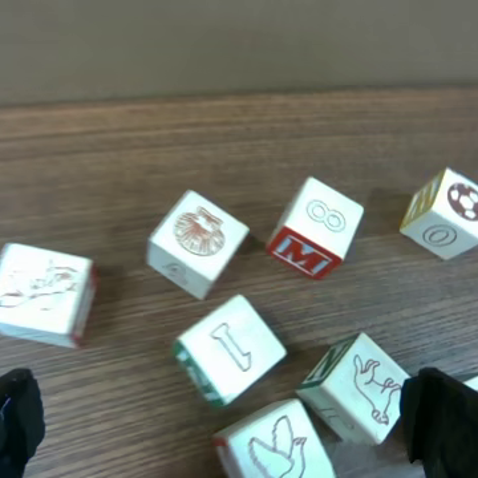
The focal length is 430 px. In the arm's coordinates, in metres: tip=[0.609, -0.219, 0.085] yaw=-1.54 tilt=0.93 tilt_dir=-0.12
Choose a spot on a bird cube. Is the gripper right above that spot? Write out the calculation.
Bird cube: at (226, 349)
Where the gripper would land: (182, 419)
Error right in the picture: about 0.013 m
Error up in the picture: about 0.024 m
Picture right, in the arm's axes = (cos(yaw), sin(yaw)) = (cos(-1.54), sin(-1.54)) = (0.031, -1.000)
Picture up, in the arm's axes = (-sin(yaw), cos(yaw)) = (1.000, 0.031)
Move = error right * picture right + error up * picture up = 0.013 * (0.031, -1.000) + 0.024 * (1.000, 0.031) = (0.024, -0.012) m
New position = tip + move = (0.609, -0.219) + (0.024, -0.012) = (0.633, -0.231) m
Distance to move = sqrt(0.024^2 + (-0.012)^2) = 0.027 m
Lined up (within 0.02 m)? 0.027 >= 0.02, so no
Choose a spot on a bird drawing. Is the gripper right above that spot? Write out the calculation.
Bird drawing: at (279, 457)
Where the gripper would land: (182, 419)
Error right in the picture: about 0.034 m
Error up in the picture: about -0.014 m
Picture right, in the arm's axes = (cos(yaw), sin(yaw)) = (cos(-1.54), sin(-1.54)) = (0.031, -1.000)
Picture up, in the arm's axes = (-sin(yaw), cos(yaw)) = (1.000, 0.031)
Move = error right * picture right + error up * picture up = 0.034 * (0.031, -1.000) + (-0.014) * (1.000, 0.031) = (-0.013, -0.034) m
New position = tip + move = (0.609, -0.219) + (-0.013, -0.034) = (0.596, -0.253) m
Distance to move = sqrt((-0.013)^2 + (-0.034)^2) = 0.036 m
Lined up (within 0.02 m)? 0.036 >= 0.02, so no
